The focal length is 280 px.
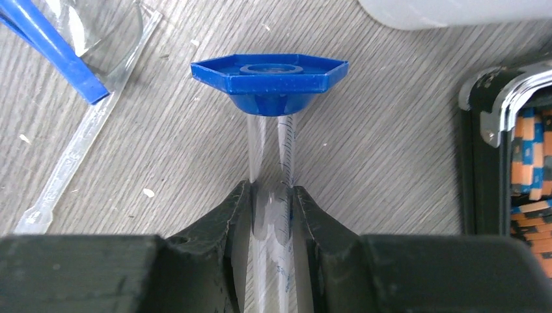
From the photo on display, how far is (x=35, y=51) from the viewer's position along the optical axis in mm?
120

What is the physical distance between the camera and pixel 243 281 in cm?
11.1

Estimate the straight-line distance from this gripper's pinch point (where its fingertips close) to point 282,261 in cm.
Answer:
4.8

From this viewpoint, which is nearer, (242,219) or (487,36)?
(242,219)

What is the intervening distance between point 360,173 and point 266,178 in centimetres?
5.1

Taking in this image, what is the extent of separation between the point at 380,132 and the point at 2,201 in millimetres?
198

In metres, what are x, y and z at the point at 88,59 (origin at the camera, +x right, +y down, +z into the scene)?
(-0.083, -0.043, 0.121)

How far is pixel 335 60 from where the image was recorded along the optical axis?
107mm

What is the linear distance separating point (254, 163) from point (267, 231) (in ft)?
0.14

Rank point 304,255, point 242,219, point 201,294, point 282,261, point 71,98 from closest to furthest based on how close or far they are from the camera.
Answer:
point 201,294, point 304,255, point 242,219, point 71,98, point 282,261

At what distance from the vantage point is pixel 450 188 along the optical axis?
0.16 meters

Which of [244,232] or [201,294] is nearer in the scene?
[201,294]

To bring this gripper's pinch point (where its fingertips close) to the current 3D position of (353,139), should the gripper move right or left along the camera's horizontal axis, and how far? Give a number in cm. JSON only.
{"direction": "right", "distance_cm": 4.2}

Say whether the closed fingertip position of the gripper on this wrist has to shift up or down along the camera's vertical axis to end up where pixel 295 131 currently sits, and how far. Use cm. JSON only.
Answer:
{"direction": "up", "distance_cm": 3.0}

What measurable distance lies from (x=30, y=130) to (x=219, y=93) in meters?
0.09

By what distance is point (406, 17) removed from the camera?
0.402ft

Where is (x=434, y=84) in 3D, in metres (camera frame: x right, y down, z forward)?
(0.077, -0.036, 0.138)

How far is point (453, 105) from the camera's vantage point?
0.14m

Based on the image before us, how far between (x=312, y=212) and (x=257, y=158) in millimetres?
51

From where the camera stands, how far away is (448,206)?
16.6cm

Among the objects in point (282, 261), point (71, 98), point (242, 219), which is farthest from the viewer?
point (282, 261)

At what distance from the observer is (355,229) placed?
0.17m

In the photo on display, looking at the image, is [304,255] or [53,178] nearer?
[304,255]

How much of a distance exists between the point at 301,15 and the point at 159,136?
87 millimetres

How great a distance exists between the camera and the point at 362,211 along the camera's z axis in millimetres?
163

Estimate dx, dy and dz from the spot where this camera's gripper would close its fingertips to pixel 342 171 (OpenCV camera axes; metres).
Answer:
(0.038, -0.009, 0.003)

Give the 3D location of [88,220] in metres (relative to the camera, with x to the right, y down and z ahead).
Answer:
(-0.103, 0.034, 0.152)
